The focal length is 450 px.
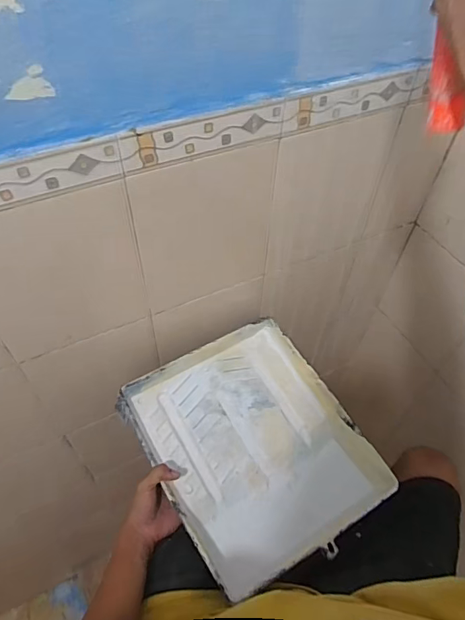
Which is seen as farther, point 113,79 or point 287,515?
point 287,515

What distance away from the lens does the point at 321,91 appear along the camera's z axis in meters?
0.524

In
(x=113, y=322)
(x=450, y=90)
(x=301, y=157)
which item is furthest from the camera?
(x=113, y=322)

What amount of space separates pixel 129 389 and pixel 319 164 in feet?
1.419

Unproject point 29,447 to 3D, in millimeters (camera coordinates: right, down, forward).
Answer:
(-373, 253, 817)

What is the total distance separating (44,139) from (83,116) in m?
0.043

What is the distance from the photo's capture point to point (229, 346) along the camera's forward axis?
753mm

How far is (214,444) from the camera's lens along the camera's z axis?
0.683 meters

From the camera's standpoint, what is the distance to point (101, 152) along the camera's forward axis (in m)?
0.454

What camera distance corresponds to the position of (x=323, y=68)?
51.2 cm

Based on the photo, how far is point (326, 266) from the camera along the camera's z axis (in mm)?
799

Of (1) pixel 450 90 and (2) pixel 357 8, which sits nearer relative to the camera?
(1) pixel 450 90

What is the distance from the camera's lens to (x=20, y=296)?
0.571m

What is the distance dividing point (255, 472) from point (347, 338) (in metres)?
0.477

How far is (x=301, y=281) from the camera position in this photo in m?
0.792

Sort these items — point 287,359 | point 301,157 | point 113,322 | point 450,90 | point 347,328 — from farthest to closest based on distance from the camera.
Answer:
1. point 347,328
2. point 287,359
3. point 113,322
4. point 301,157
5. point 450,90

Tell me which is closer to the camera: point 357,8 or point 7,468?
point 357,8

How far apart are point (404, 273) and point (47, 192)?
27.90 inches

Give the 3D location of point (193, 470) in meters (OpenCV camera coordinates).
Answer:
(-0.058, 0.237, 0.658)

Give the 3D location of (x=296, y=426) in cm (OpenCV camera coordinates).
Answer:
(10.4, 18.8, 72.0)

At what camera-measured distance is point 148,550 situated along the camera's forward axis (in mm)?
599

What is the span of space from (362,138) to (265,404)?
16.75 inches

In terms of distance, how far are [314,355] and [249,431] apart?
0.376m
